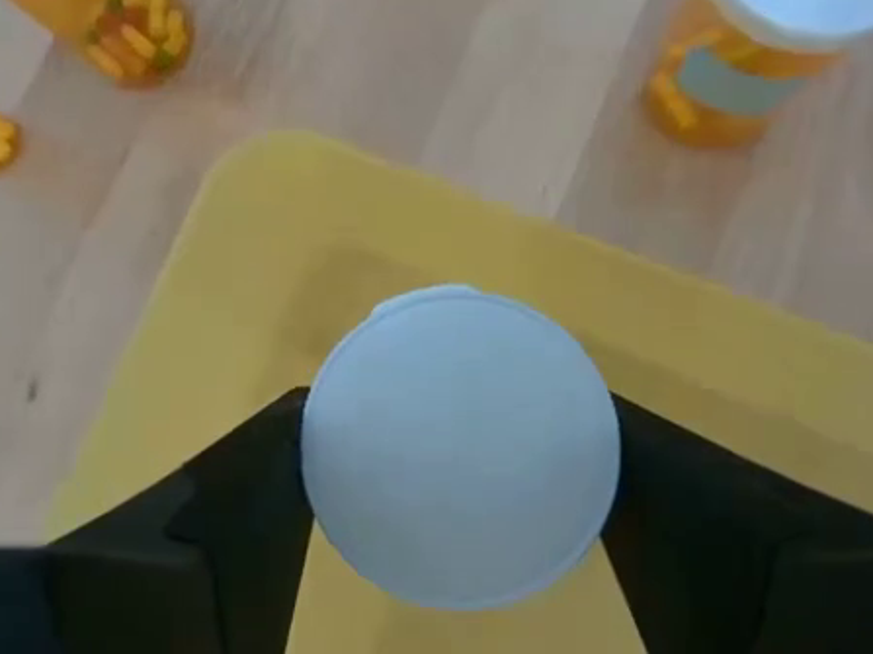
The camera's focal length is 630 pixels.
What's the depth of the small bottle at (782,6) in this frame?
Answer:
About 5.0 in from the camera.
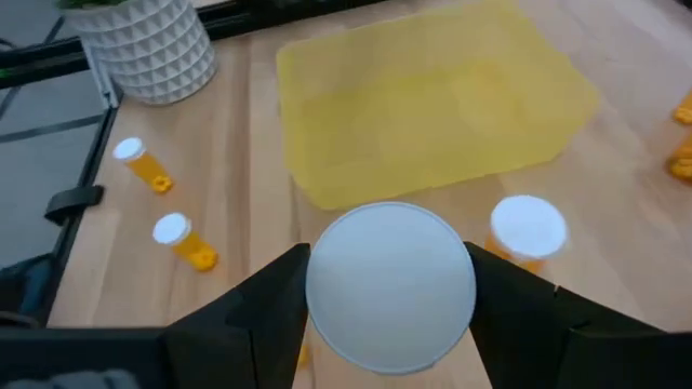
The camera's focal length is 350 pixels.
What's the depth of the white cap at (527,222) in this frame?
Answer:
About 8.7 in from the camera.
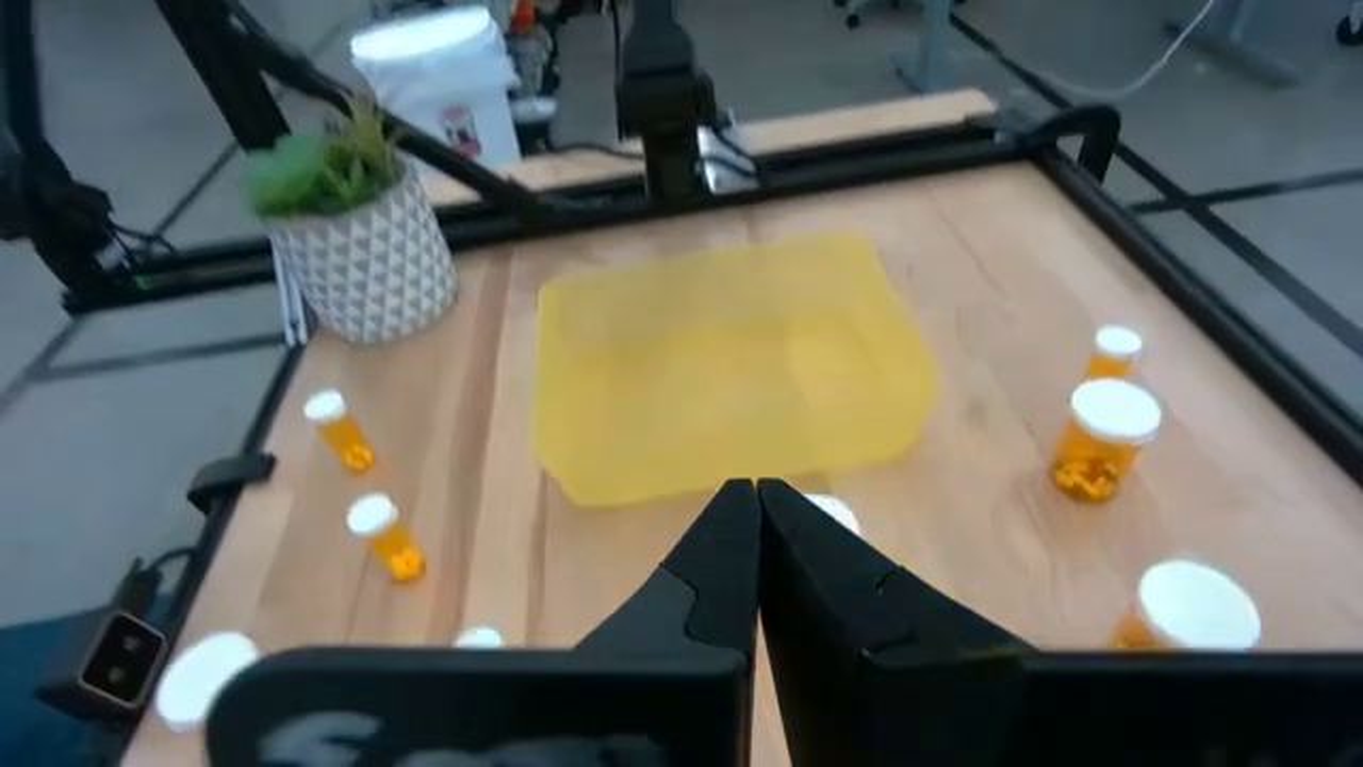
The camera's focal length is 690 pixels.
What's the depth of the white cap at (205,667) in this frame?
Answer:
About 13.2 in from the camera.
